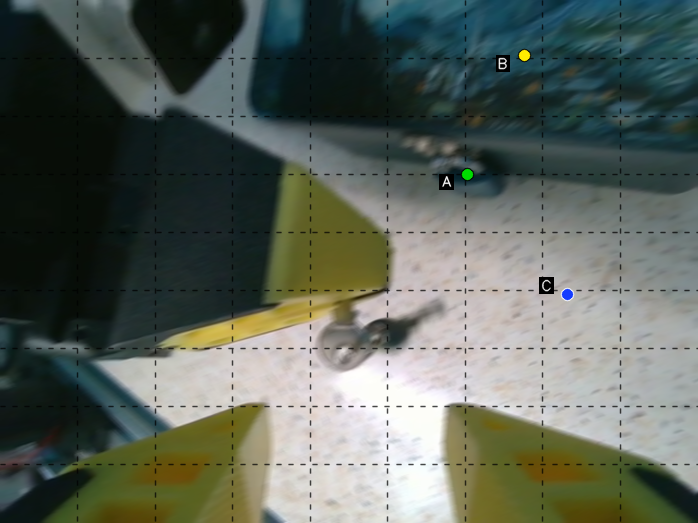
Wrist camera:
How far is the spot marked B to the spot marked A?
2.4 inches.
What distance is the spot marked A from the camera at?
7.1 inches.
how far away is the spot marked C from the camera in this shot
7.2 inches.
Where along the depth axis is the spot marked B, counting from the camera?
4.9 inches.
